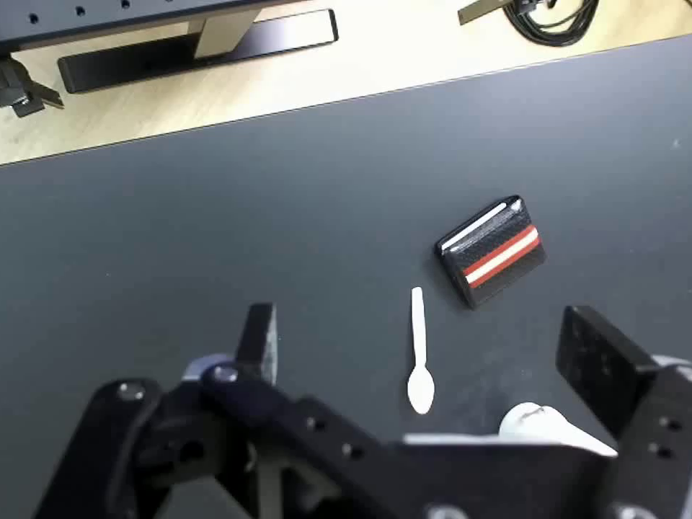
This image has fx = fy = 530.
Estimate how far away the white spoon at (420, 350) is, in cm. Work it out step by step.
Physical span ≈ 15.1 cm
Endpoints: (420, 288), (420, 414)
Apparent span = 414 - 288 = 126 px
Depth = focal length * physical span / apparent span = 530 * 15.1 / 126 = 63.5 cm
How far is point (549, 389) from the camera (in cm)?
67.3
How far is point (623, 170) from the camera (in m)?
0.63
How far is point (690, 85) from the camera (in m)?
0.64
